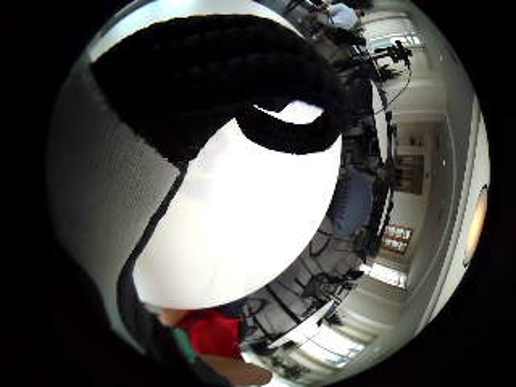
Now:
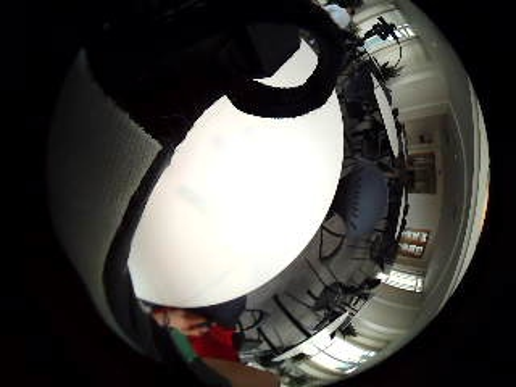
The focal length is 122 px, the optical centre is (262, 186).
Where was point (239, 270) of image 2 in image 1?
[254, 275]
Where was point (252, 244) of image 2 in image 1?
[264, 256]
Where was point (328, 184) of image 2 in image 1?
[323, 204]
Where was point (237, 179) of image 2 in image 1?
[255, 210]
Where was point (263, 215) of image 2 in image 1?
[273, 234]
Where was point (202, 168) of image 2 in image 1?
[225, 203]
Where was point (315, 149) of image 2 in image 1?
[316, 175]
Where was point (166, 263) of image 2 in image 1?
[196, 279]
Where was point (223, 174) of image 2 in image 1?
[243, 207]
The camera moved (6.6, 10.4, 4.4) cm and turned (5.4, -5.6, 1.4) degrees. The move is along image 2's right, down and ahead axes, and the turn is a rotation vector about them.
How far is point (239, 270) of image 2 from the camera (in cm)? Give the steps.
Match in image 1: (254, 275)
Lens distortion: too large to triangulate
Depth by eye ≈ 24.6 cm
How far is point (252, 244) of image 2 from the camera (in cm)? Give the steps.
Match in image 1: (264, 256)
Lens distortion: too large to triangulate
Depth by eye ≈ 26.0 cm
